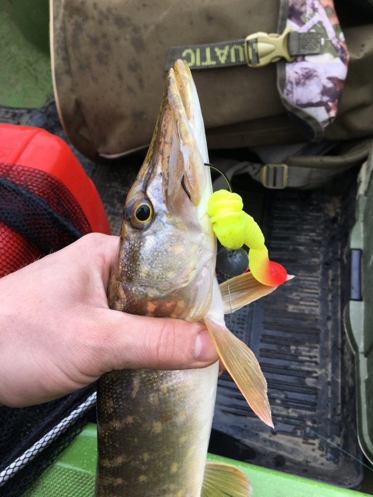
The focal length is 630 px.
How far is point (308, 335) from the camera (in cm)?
87.6
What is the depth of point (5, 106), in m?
1.15
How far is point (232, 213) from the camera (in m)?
0.52
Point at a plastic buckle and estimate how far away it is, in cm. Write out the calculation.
Position in the image: (266, 48)
Opposite edges: (245, 54), (287, 43)
Span in the image = sqrt((287 - 245)^2 + (54 - 43)^2) = 43 px
Physical span: about 5.5 cm
Depth = focal length * physical span / span in the image = 630 * 5.5 / 43 = 80.6 cm
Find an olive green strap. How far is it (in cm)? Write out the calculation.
Position in the image: (246, 50)
Opposite edges: (167, 59), (319, 42)
Span in the image = sqrt((319 - 167)^2 + (59 - 42)^2) = 153 px
Physical span: about 19.3 cm
Depth = focal length * physical span / span in the image = 630 * 19.3 / 153 = 79.5 cm
